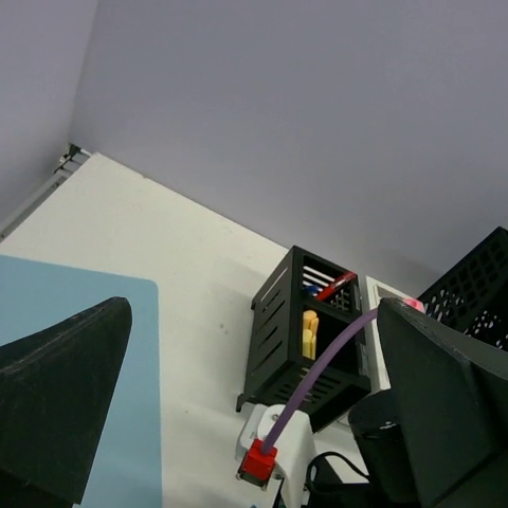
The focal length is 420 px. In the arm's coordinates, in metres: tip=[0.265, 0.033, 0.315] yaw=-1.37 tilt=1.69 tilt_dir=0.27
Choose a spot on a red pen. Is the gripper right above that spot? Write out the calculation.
Red pen: at (347, 275)
Going straight down, the gripper lands: below the image
Offset right in the image: about 0.232 m
Offset up in the image: about 0.301 m
Image right, in the arm's axes = (cos(yaw), sin(yaw)) = (cos(-1.37), sin(-1.37)) = (0.199, -0.980)
Image up, in the arm's axes = (-sin(yaw), cos(yaw)) = (0.980, 0.199)
Move = offset right * image right + offset up * image up = 0.232 * (0.199, -0.980) + 0.301 * (0.980, 0.199) = (0.341, -0.167) m
Goal = tip + move = (0.265, 0.033) + (0.341, -0.167) = (0.606, -0.134) m
Distance to move = sqrt(0.341^2 + (-0.167)^2) = 0.380 m
Lined up (within 0.02 m)? 0.380 >= 0.02, so no
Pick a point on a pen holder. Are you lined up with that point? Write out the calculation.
Pen holder: at (277, 367)
Going straight down, the gripper lands: below the image
Offset right in the image: about 0.138 m
Offset up in the image: about 0.145 m
Image right, in the arm's axes = (cos(yaw), sin(yaw)) = (cos(-1.37), sin(-1.37)) = (0.199, -0.980)
Image up, in the arm's axes = (-sin(yaw), cos(yaw)) = (0.980, 0.199)
Move = offset right * image right + offset up * image up = 0.138 * (0.199, -0.980) + 0.145 * (0.980, 0.199) = (0.170, -0.106) m
Goal = tip + move = (0.265, 0.033) + (0.170, -0.106) = (0.435, -0.073) m
Distance to move = sqrt(0.170^2 + (-0.106)^2) = 0.200 m
Lined up (within 0.02 m)? 0.200 >= 0.02, so no
